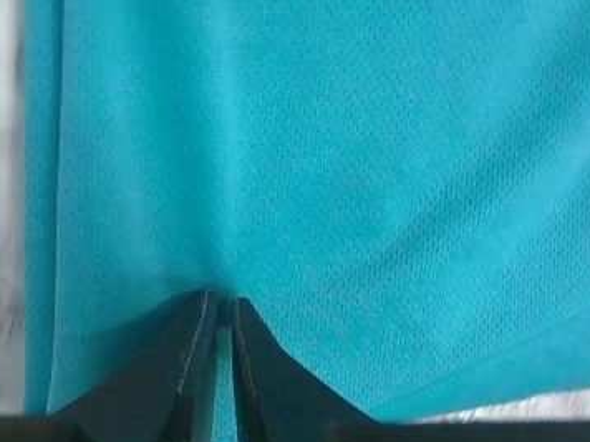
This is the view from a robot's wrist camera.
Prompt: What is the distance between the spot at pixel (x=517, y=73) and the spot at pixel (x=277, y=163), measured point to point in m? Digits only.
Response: 0.063

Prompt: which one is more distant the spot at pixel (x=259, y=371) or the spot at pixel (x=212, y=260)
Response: spot at pixel (x=212, y=260)

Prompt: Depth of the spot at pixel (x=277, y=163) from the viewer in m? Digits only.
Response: 0.140

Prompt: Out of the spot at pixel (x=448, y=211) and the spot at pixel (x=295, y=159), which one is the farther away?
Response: spot at pixel (x=448, y=211)

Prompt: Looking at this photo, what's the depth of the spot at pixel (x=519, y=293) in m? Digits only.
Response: 0.183

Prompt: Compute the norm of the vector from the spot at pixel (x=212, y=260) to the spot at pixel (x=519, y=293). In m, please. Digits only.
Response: 0.089

